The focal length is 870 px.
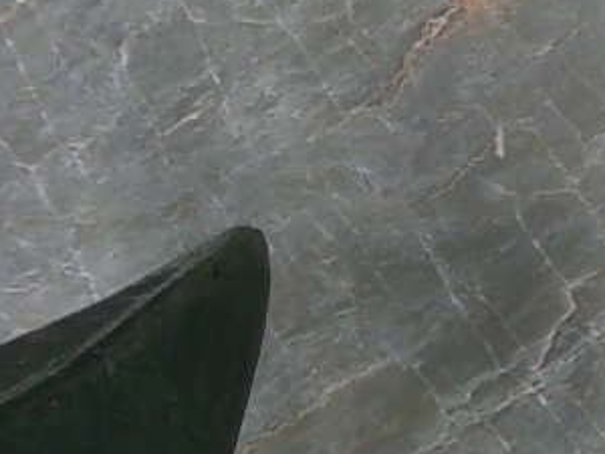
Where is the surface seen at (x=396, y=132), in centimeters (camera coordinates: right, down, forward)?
(2.1, -2.1, 19.3)

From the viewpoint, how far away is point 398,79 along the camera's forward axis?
0.634 feet

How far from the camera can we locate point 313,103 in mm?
196

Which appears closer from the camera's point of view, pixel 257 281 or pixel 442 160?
pixel 257 281

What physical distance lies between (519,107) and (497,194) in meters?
0.02

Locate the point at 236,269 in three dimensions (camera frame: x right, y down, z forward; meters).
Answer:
(-0.009, 0.006, 0.142)

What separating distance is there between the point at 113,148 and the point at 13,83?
0.083 feet

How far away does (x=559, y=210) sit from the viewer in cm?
18.8

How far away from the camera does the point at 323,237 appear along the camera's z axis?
0.20m

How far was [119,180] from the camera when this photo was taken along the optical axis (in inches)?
7.91

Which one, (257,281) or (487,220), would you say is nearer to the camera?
(257,281)

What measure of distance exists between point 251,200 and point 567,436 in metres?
0.09

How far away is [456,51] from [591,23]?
0.105 ft

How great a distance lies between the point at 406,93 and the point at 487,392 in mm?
68

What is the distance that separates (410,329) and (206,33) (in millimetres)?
79

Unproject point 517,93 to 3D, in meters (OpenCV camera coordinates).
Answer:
(0.048, -0.029, 0.190)

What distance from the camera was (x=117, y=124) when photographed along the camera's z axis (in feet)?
0.66

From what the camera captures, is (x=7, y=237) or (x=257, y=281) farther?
(x=7, y=237)

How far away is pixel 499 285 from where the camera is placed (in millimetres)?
189

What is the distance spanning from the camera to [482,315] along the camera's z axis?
19.0cm

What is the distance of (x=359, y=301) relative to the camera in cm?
19.3
